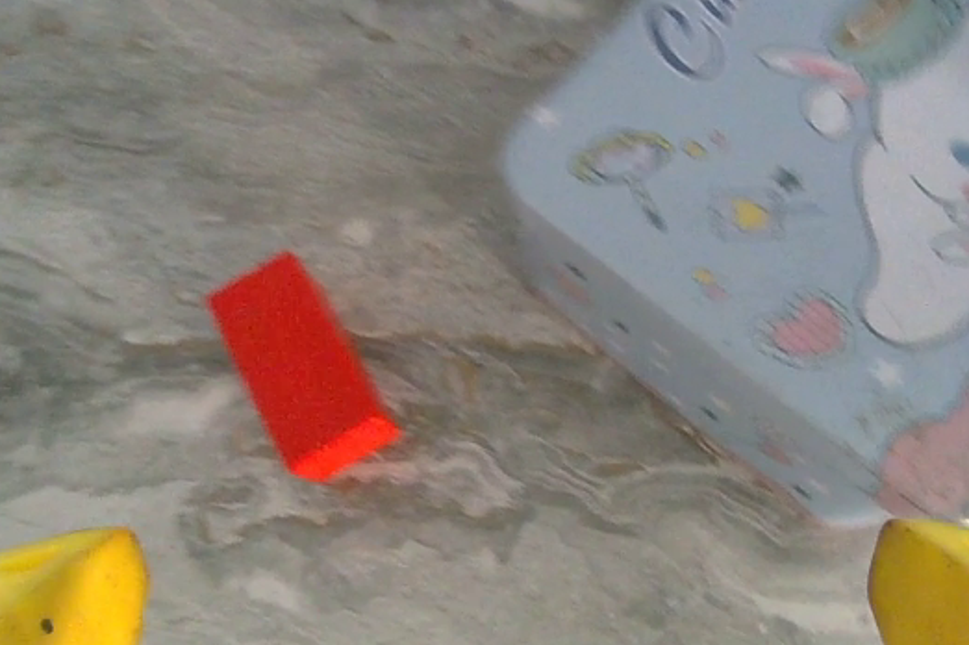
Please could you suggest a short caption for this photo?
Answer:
Red block beside a cartoon-decorated box
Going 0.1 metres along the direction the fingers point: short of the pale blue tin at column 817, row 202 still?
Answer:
Nope
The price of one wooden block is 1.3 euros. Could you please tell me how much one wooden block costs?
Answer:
One wooden block costs 1.3 euros.
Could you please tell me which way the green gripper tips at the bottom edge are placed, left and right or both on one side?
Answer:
The gripper tips are actually yellow, and there is one on the left and one on the right.
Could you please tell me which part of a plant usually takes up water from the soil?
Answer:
The roots
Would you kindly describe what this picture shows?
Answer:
A red block lies on a grey marbled surface beside a pale blue box decorated with cartoon pictures, with two yellow gripper tips at the bottom corners.
